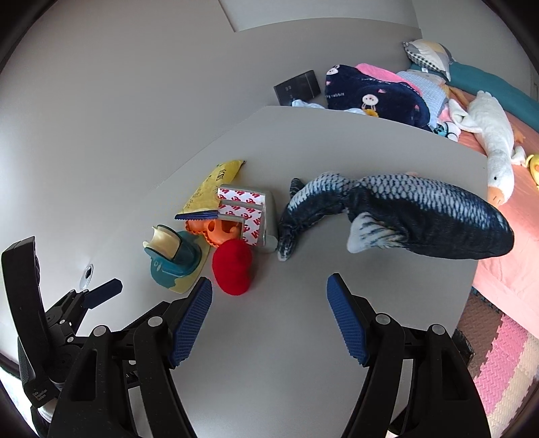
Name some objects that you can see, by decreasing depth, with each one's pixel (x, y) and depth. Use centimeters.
yellow snack bag: [204, 203], 20.9 cm
orange plastic toy: [216, 232], 20.4 cm
fish plush toy: [417, 215], 10.3 cm

